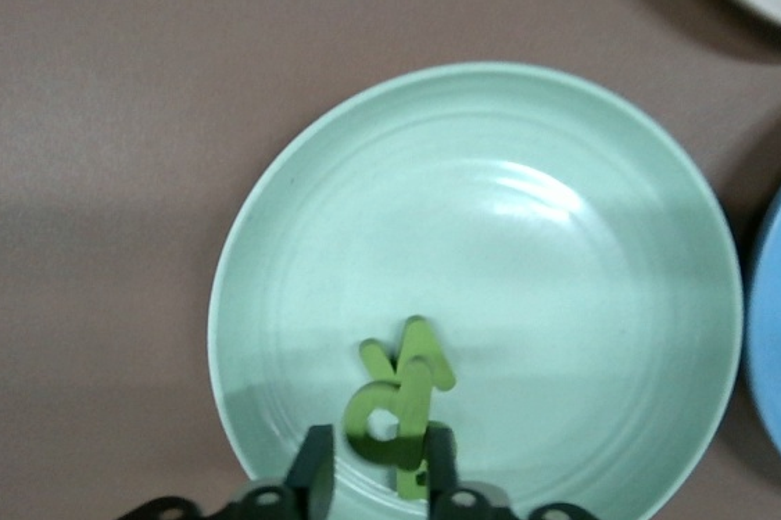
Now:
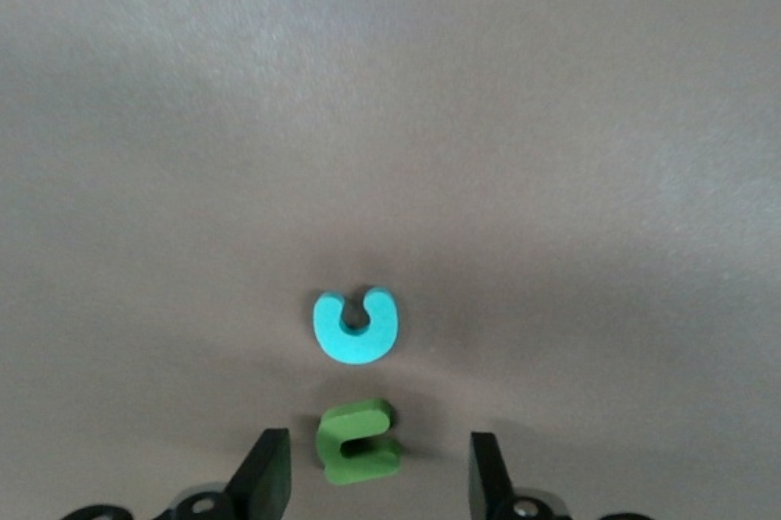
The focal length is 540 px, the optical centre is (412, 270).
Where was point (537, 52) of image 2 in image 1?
out of view
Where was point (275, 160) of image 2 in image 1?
out of view
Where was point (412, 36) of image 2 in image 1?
out of view
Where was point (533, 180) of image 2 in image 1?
out of view
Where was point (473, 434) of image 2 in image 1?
on the gripper
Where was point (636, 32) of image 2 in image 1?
out of view
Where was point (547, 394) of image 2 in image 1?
out of view
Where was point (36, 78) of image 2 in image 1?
out of view
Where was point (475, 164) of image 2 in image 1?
out of view
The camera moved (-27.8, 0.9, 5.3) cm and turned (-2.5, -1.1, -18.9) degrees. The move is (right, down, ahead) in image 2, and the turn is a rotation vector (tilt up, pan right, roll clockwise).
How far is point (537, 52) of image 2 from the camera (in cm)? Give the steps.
Same point in image 1: out of view, so can't triangulate
Estimated depth: about 15.2 cm
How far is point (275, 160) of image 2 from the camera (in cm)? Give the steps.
Same point in image 1: out of view, so can't triangulate
Estimated depth: about 15.8 cm
